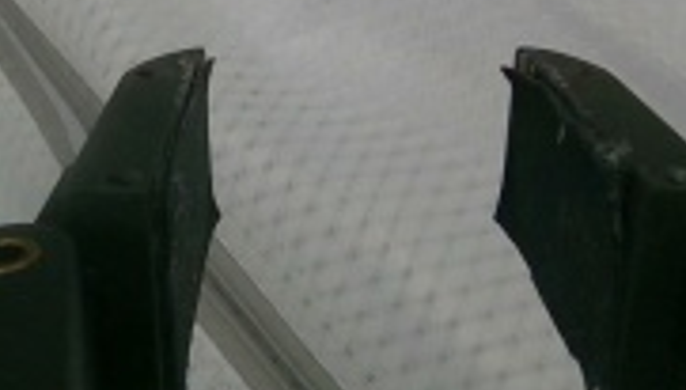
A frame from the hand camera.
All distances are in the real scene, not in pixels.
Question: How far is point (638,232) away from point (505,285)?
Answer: about 10.3 centimetres

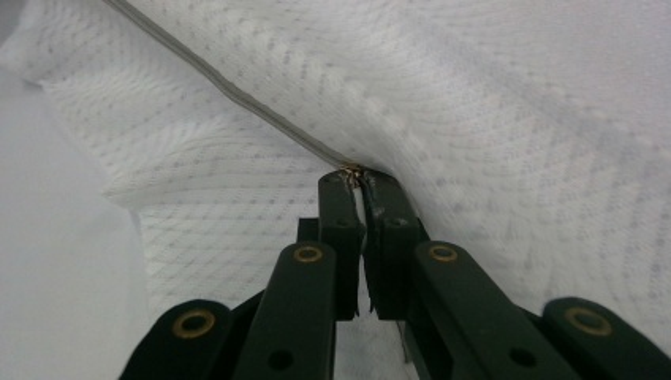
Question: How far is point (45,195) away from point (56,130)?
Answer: about 3.4 centimetres

